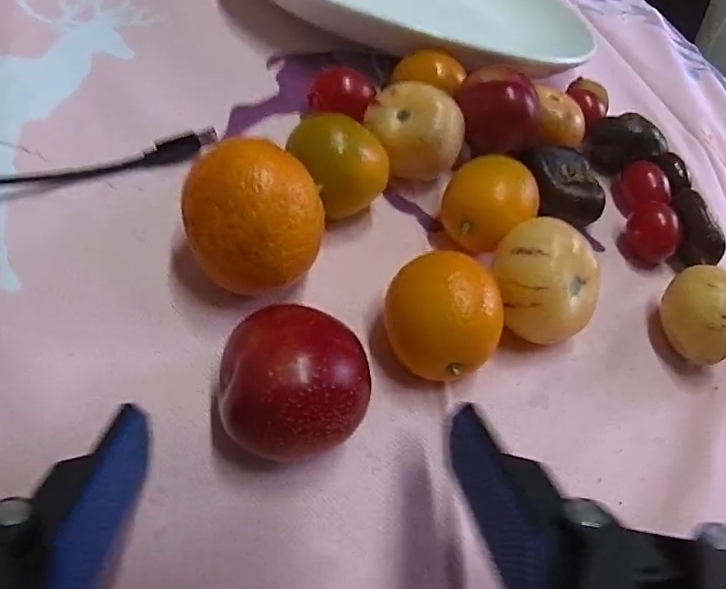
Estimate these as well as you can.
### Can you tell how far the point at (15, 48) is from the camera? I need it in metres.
0.202 metres.

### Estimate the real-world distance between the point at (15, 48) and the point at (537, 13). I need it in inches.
14.7 inches.

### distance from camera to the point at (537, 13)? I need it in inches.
13.6 inches.

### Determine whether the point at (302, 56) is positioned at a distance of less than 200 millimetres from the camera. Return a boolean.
False

